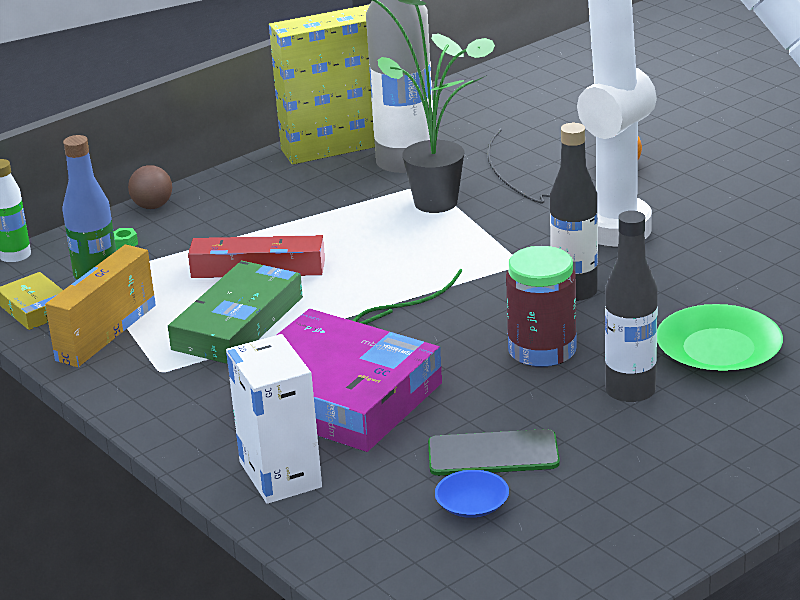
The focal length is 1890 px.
The offset in depth of the box located at x=322, y=84 relative to the jar located at x=541, y=306 is 0.52 metres.
When the spot at x=548, y=181 and the spot at x=400, y=349 are compared by camera distance, the farther is the spot at x=548, y=181.
The Euclidean distance from the spot at x=548, y=181 to the jar located at x=541, y=306 measures 0.51 metres.
The distance between the lens and the spot at x=590, y=265 is 2.41 metres.
Given the spot at x=653, y=128 and the spot at x=594, y=117, the farther one from the lens is the spot at x=653, y=128.
The z-distance from the camera to the spot at x=190, y=464 is 2.16 metres.
